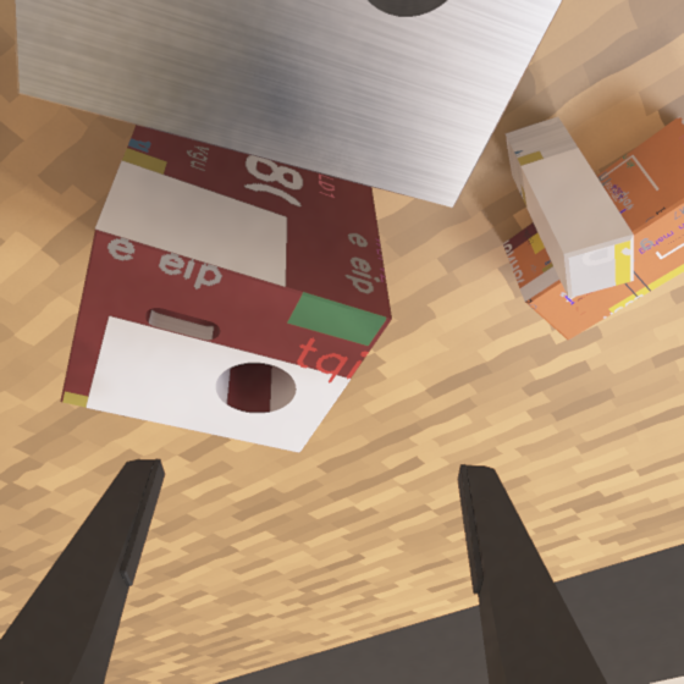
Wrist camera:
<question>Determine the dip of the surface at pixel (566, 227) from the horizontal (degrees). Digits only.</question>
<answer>90</answer>
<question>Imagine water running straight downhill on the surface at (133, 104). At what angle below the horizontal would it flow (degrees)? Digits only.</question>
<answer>0</answer>
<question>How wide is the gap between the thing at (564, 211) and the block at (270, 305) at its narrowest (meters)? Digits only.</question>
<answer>0.041</answer>
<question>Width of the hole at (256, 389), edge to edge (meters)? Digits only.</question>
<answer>0.020</answer>
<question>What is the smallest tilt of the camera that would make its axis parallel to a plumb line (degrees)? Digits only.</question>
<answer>46</answer>
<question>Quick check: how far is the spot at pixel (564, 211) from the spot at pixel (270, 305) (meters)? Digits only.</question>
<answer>0.075</answer>
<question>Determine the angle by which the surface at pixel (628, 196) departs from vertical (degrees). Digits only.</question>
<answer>0</answer>
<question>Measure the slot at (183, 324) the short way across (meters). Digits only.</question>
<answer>0.006</answer>
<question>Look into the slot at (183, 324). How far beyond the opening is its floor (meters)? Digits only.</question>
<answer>0.004</answer>
